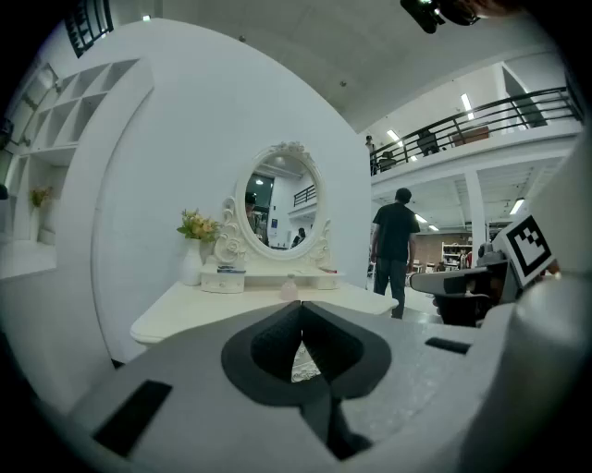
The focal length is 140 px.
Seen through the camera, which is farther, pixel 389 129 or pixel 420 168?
pixel 389 129

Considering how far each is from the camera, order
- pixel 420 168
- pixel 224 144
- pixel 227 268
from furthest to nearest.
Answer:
pixel 420 168, pixel 224 144, pixel 227 268

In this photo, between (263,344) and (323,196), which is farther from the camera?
(323,196)

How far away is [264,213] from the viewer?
72.3 centimetres

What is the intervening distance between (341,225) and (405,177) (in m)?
2.583

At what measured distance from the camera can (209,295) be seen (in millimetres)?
450

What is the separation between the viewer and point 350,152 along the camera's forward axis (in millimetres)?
1044

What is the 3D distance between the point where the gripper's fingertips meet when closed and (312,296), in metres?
0.559

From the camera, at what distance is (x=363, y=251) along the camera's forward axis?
1074mm

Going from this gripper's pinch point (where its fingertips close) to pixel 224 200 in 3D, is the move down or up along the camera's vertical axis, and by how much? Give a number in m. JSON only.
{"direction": "up", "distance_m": 0.218}

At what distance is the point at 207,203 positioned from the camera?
0.581 meters

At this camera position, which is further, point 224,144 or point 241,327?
point 224,144

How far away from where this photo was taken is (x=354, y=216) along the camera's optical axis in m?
1.026

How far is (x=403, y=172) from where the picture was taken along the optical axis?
2.283 meters

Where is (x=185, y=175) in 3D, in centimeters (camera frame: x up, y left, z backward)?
(28.4, 53.5, -53.2)

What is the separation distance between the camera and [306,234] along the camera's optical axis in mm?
842

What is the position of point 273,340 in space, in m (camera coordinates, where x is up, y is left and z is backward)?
(-0.062, 0.014, -0.070)

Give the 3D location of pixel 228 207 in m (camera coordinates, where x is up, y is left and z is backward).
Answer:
(0.132, 0.325, -0.616)

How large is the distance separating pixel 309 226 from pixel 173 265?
0.752 metres

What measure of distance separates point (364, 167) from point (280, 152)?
33.08 inches

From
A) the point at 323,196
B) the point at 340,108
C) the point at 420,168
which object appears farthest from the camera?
the point at 340,108

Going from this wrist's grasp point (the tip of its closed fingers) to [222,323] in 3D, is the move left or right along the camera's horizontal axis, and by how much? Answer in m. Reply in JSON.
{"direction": "left", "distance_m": 0.052}

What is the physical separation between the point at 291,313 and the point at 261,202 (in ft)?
2.260

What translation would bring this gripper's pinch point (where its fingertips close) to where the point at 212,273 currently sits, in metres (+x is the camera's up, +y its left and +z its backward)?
(-0.093, 0.329, -0.359)

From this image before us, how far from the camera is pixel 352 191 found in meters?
1.029

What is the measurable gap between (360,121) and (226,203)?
482.8cm

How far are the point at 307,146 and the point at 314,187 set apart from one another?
0.284 metres
